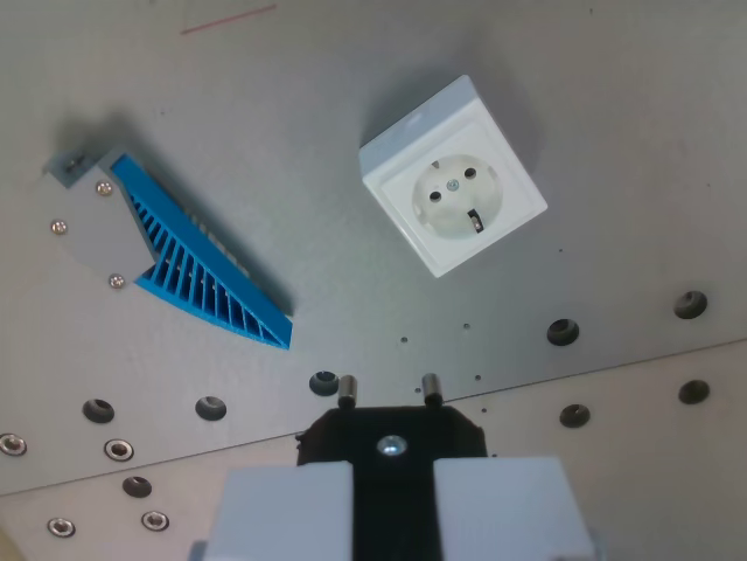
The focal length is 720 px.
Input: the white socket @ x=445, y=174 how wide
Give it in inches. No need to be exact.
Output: I'd say 2 in.
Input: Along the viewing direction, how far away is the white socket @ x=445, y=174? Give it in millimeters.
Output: Roughly 320 mm.
